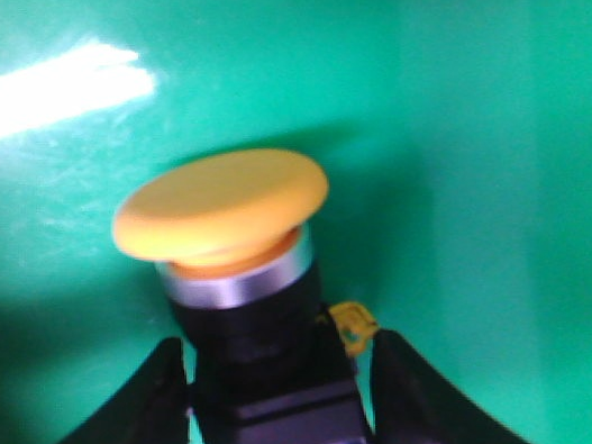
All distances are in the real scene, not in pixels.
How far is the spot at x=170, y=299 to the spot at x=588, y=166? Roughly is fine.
About 10 centimeters
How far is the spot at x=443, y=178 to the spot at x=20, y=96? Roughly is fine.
About 9 centimeters
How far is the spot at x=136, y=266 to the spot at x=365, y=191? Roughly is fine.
About 6 centimeters
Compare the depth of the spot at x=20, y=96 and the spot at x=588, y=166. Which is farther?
The spot at x=588, y=166
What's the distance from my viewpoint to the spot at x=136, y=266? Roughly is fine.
About 13 centimeters
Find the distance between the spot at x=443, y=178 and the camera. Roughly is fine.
About 13 centimeters
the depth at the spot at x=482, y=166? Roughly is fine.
About 13 centimeters
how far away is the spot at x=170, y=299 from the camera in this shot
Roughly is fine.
About 10 centimeters
